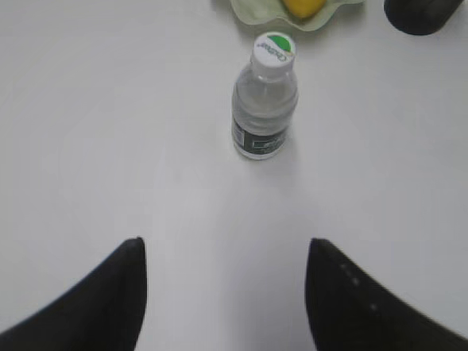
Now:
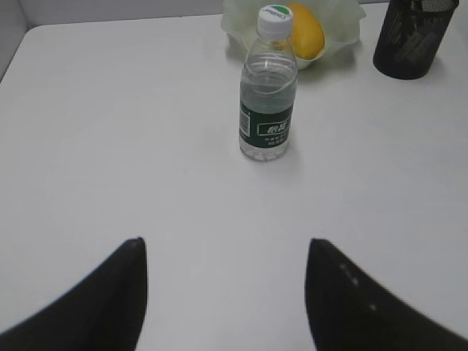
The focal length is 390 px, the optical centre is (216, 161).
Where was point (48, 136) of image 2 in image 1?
[24, 137]
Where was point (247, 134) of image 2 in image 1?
[241, 144]
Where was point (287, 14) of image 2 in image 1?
[288, 52]
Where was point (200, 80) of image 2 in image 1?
[184, 45]
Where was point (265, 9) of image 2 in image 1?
[262, 43]
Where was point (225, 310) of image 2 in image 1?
[227, 331]
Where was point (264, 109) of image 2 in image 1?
[258, 132]
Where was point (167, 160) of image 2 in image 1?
[157, 163]
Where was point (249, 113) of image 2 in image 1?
[242, 131]
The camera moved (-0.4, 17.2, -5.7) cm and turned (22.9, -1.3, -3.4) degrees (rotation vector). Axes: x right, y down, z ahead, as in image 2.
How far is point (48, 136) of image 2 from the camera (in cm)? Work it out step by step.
Match in image 1: (24, 137)
Lens distortion: small
With the camera's turn undone = (24, 137) rotated by (-22.9, 1.3, 3.4) degrees = (22, 285)
Shift in y = 285 - 136 = 149 px
Pixels from centre = 285 - 161 = 124 px
Depth = (focal length * move down - pixels from centre * move ahead) / shift = (390 * 17.2 - 124 * (-5.7)) / 149 = (6708 - (-706.8)) / 149 = 7414.8 / 149 = 49.8 cm
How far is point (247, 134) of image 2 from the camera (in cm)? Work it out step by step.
Match in image 1: (241, 144)
Lens distortion: small
With the camera's turn undone = (241, 144) rotated by (-22.9, 1.3, 3.4) degrees = (248, 308)
Shift in y = 308 - 134 = 174 px
Pixels from centre = 308 - 161 = 147 px
Depth = (focal length * move down - pixels from centre * move ahead) / shift = (390 * 17.2 - 147 * (-5.7)) / 174 = (6708 - (-837.9)) / 174 = 7545.9 / 174 = 43.4 cm
